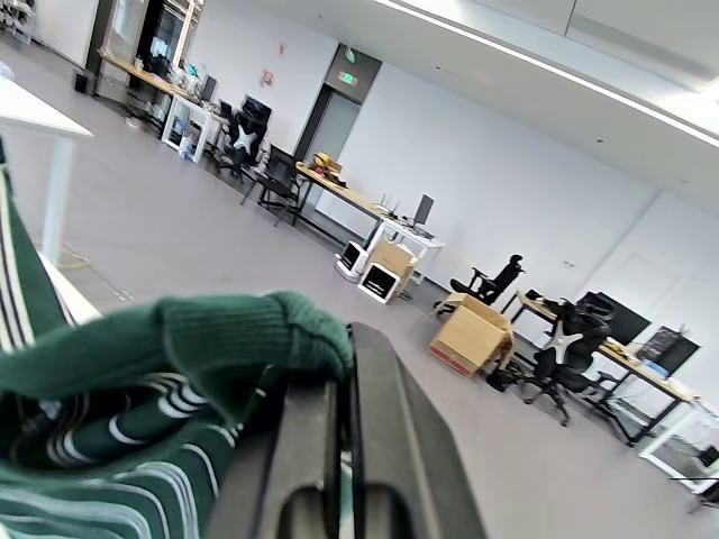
Who is nearer to the camera, the point at [247, 318] or the point at [53, 395]?
That would be the point at [247, 318].

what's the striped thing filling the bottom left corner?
It's a dark green piece of fabric with white stripes, apparently a garment.

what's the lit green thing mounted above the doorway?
an exit sign

What's the 3D distance the point at [349, 364] to the point at [215, 338]? I need it in cm.
It's about 2.8 centimeters.

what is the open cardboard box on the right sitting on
the grey floor

Along the viewing direction, how far away is the point at [215, 338]? I need it in cm.
About 7.0 centimeters.

How far does the camera sit from the point at [349, 364]? I need it in cm.
About 7.0 centimeters from the camera.

